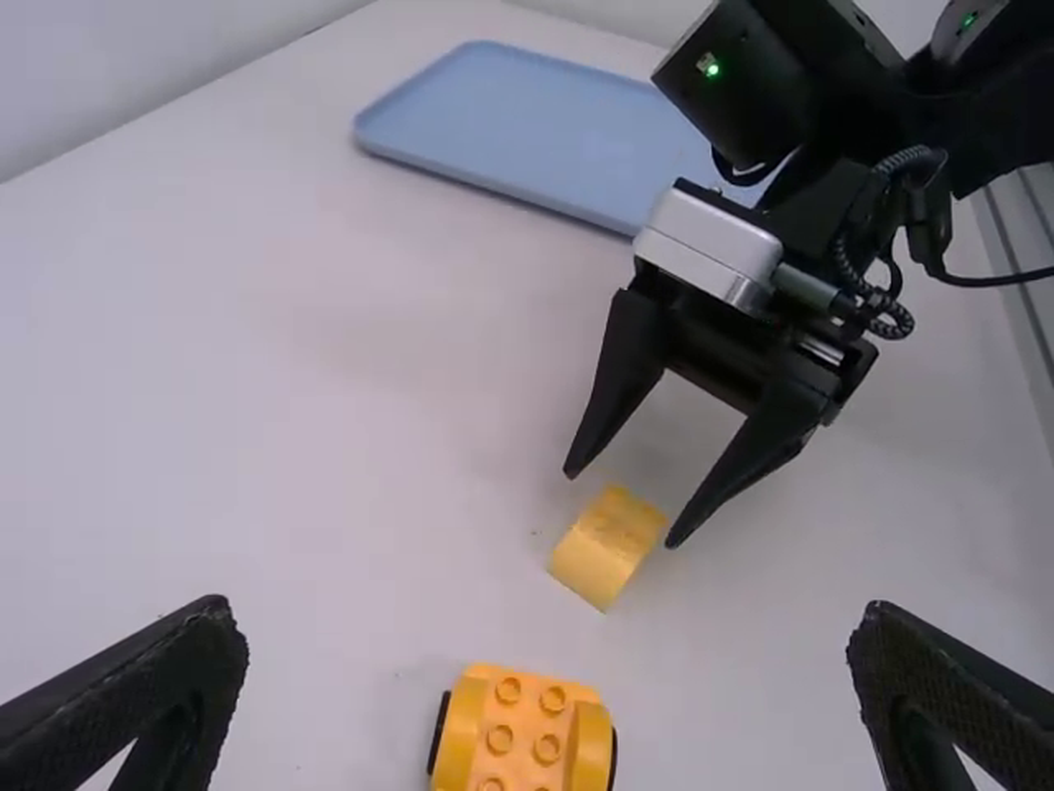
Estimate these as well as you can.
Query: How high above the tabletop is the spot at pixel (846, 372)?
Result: 4.2 inches
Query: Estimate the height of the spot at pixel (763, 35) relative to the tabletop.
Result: 7.2 inches
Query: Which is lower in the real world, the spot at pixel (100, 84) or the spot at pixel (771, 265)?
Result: the spot at pixel (100, 84)
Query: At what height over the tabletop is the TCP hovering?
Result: 6.3 inches
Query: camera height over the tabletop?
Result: 9.9 inches
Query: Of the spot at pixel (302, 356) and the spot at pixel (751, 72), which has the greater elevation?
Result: the spot at pixel (751, 72)
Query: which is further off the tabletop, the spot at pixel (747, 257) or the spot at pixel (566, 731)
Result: the spot at pixel (747, 257)
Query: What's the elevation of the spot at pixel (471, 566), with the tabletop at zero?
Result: 0.0 inches
